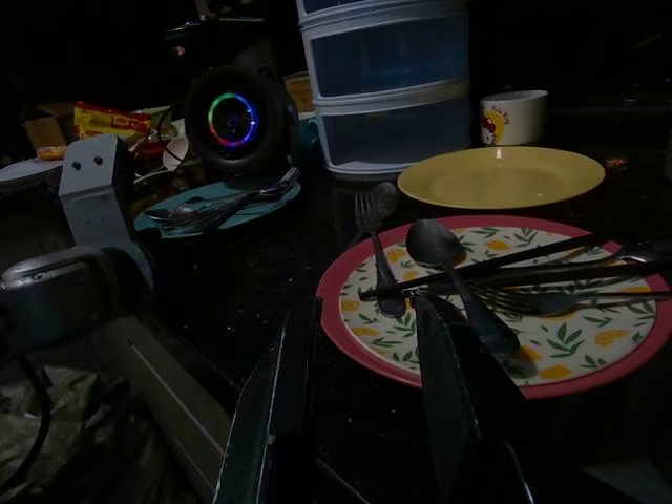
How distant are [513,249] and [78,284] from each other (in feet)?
1.02

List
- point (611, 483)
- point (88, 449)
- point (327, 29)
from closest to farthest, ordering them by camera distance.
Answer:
point (611, 483), point (327, 29), point (88, 449)

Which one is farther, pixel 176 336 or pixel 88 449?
pixel 88 449

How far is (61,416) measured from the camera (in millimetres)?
769

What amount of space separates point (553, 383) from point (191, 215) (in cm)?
43.9

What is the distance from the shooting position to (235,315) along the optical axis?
0.33m

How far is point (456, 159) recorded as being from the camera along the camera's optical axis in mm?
534

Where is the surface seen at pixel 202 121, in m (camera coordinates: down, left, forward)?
(-0.167, 0.186, 0.582)

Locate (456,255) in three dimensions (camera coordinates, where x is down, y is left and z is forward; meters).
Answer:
(0.011, -0.093, 0.326)

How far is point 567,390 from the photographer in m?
0.19

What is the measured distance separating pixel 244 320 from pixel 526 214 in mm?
267

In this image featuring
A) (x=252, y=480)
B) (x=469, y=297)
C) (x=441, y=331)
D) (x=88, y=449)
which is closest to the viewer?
(x=252, y=480)

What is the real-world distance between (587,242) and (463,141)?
0.31 m

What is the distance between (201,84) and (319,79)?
0.16 m

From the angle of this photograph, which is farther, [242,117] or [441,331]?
[242,117]

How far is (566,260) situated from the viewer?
0.959 ft

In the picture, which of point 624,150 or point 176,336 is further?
point 624,150

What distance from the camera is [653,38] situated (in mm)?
473

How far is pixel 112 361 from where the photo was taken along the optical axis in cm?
85.0

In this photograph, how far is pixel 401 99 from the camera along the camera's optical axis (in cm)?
50.7

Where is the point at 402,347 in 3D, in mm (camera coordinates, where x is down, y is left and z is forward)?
(62, -39, 246)

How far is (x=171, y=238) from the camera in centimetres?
46.0

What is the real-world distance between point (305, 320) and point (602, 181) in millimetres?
414
